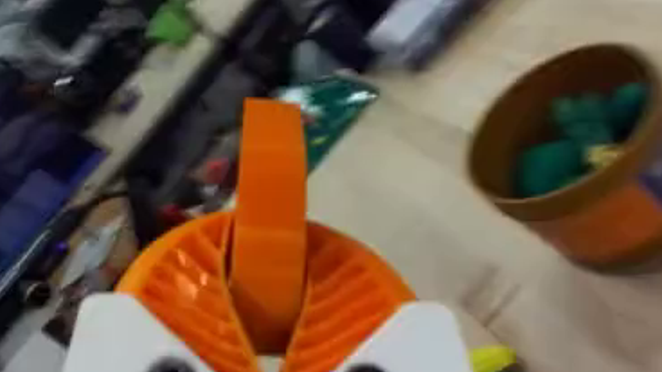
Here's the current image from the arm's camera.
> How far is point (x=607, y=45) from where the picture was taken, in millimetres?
459 millimetres
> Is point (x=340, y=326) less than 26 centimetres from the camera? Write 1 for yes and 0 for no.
1
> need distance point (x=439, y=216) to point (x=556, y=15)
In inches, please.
10.2 inches
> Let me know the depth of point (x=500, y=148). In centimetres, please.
51.6 centimetres
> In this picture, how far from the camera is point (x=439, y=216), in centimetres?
65.2 centimetres
